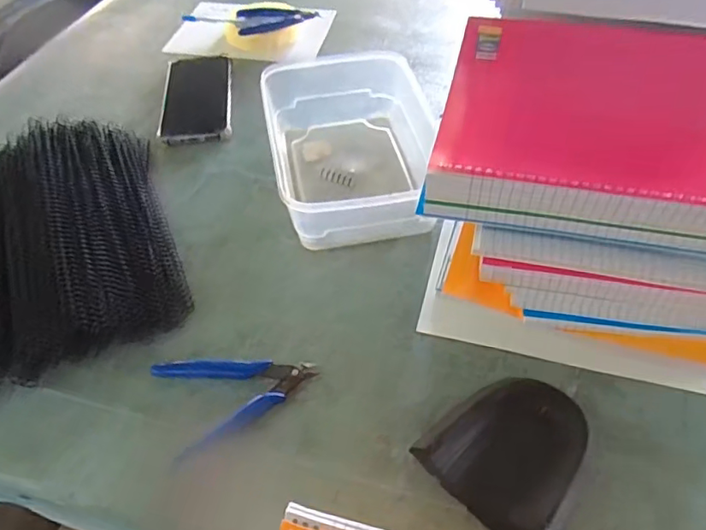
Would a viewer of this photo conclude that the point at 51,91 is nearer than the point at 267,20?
Yes

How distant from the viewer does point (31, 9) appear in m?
1.39

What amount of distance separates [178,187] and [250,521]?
347 mm

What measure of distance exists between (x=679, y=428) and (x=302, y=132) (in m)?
0.46

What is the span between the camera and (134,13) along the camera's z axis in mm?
842

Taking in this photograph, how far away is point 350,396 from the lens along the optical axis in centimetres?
41.4

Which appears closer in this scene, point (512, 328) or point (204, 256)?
point (512, 328)

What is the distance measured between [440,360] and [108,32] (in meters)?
0.69

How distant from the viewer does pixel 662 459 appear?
15.12 inches

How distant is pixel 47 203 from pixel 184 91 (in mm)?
243

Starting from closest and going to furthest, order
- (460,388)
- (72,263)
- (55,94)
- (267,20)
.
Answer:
(460,388)
(72,263)
(55,94)
(267,20)

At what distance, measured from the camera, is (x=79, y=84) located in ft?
2.38

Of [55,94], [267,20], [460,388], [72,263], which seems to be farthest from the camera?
[267,20]

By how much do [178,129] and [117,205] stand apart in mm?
142

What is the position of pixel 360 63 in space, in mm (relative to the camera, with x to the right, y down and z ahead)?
(8, -228, 628)

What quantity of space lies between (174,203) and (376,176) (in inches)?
8.11

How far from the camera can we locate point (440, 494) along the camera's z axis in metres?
0.37

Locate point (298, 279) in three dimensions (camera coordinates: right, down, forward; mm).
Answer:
(-48, 13, 490)

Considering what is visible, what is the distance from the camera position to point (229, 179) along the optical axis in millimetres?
585

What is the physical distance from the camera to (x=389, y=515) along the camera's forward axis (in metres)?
0.36

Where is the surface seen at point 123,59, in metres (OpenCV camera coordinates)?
(-0.315, -0.283, 0.763)

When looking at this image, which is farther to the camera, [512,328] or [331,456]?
[512,328]

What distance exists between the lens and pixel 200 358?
0.44 m
